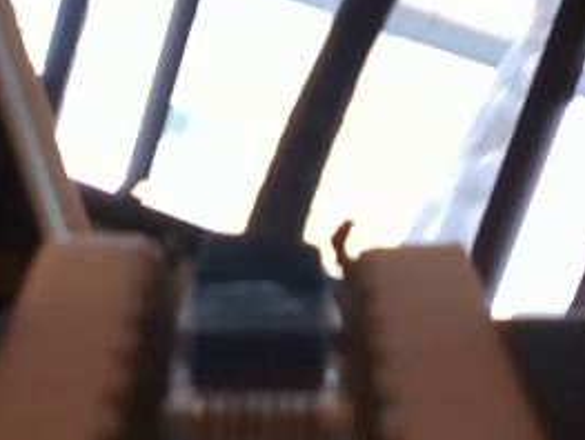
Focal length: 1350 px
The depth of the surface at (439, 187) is 281.6 cm.
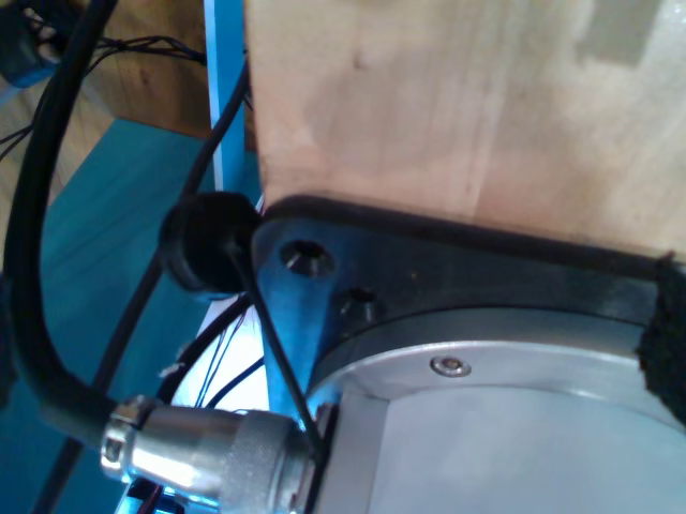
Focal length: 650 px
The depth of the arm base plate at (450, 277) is 13.4 cm.
